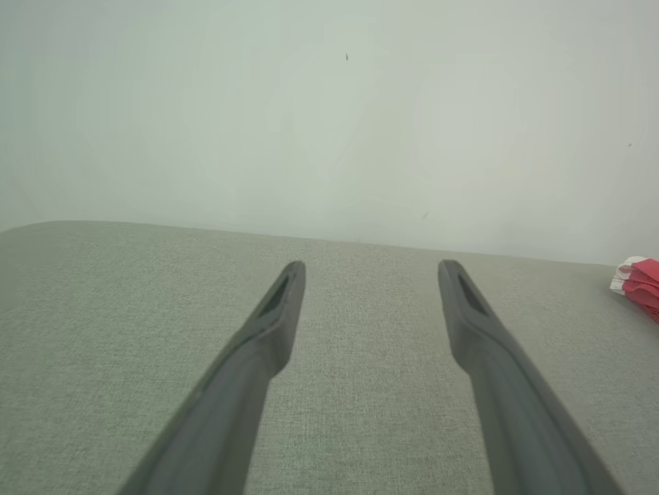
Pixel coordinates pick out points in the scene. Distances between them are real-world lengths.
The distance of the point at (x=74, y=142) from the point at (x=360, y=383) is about sixty-one centimetres.
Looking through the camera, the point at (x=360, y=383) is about twenty-five centimetres away.
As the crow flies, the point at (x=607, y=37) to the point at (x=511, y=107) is nineteen centimetres.
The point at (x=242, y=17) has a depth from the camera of fifty-one centimetres.
